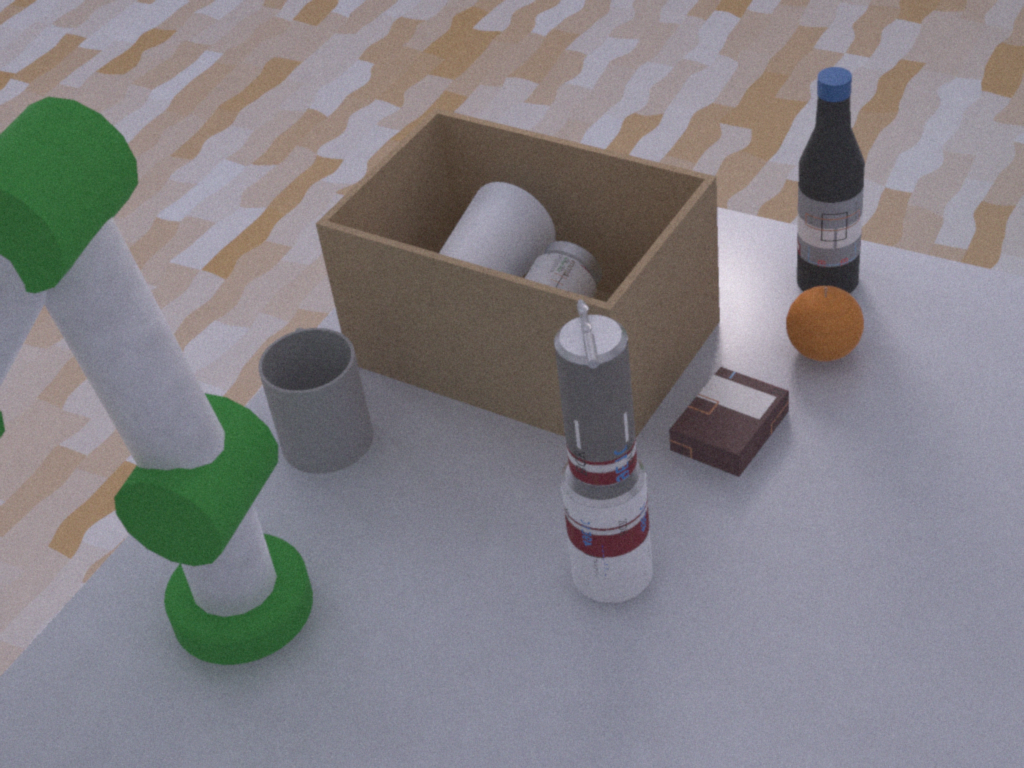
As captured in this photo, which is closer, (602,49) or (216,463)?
(216,463)

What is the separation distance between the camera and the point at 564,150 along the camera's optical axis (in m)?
1.481

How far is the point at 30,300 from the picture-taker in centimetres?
106.2

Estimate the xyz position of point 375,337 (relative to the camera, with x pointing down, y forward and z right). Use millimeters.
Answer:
(-44, 1491, -128)

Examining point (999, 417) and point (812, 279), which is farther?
point (812, 279)

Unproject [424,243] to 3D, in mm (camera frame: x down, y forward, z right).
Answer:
(-140, 1586, -87)

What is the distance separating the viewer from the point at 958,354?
1.460m

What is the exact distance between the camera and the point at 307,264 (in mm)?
2860

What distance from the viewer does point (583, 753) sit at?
1.187 metres

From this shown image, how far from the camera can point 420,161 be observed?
1.536m

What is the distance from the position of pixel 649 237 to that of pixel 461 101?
1.775 metres

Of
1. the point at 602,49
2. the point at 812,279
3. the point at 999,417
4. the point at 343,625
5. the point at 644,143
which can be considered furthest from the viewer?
the point at 602,49

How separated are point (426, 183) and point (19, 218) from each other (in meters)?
0.604

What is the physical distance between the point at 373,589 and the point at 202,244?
1729mm

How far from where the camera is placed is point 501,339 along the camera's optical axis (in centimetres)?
139.4

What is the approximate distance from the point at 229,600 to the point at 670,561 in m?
0.360

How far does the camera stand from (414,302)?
1.425m

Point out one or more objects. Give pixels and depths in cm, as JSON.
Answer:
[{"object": "box", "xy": [729, 421], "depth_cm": 138.9}, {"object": "can", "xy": [597, 402], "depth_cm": 115.3}]
